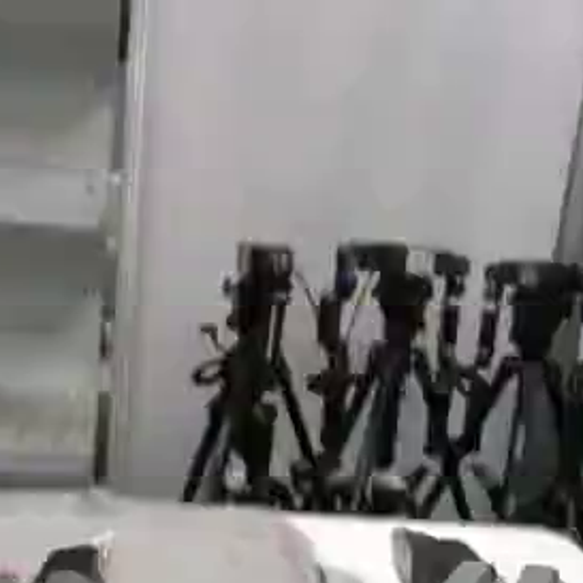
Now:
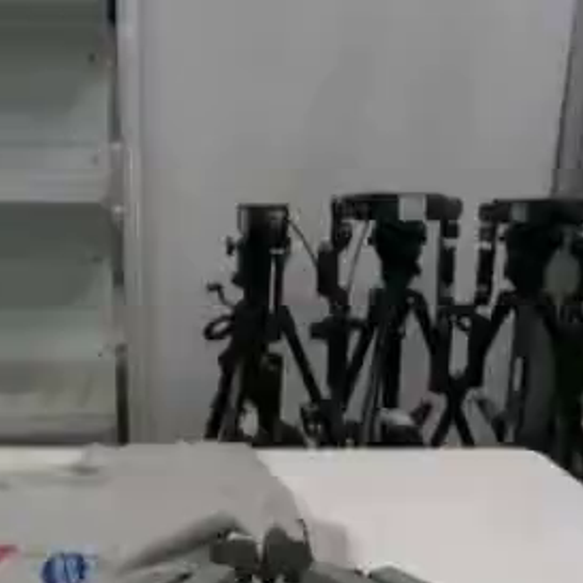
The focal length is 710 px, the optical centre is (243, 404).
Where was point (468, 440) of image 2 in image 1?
[464, 509]
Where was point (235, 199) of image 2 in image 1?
[237, 237]
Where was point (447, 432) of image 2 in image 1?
[440, 499]
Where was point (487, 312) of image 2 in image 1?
[489, 376]
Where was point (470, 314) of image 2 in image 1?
[471, 377]
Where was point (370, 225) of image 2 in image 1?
[375, 276]
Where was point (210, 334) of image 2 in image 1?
[199, 377]
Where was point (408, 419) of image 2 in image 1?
[401, 482]
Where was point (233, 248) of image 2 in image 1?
[231, 289]
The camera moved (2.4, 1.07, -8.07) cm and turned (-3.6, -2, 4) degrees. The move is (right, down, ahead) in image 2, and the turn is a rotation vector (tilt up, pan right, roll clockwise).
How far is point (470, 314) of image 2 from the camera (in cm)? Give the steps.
Same point in image 1: (471, 377)
Lens distortion: small
With the camera's turn undone = (471, 377) rotated by (3.6, 2, -4) degrees = (496, 315)
Parallax in x = 496 − 470 = 26 px
Pixels from centre = 496 − 243 = 253 px
Depth = (focal length × move right − pixels from centre × move ahead) / parallax = (710 × 2.4 − 253 × (-8.07)) / 26 = (1704 − (-2041.71)) / 26 = 3745.71 / 26 = 144.1 cm
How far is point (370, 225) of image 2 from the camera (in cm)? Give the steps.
Same point in image 1: (375, 276)
Lens distortion: small
With the camera's turn undone = (375, 276) rotated by (3.6, 2, -4) degrees = (392, 218)
Parallax in x = 392 − 370 = 22 px
Pixels from centre = 392 − 243 = 149 px
Depth = (focal length × move right − pixels from centre × move ahead) / parallax = (710 × 2.4 − 149 × (-8.07)) / 22 = (1704 − (-1202.43)) / 22 = 2906.43 / 22 = 132.1 cm
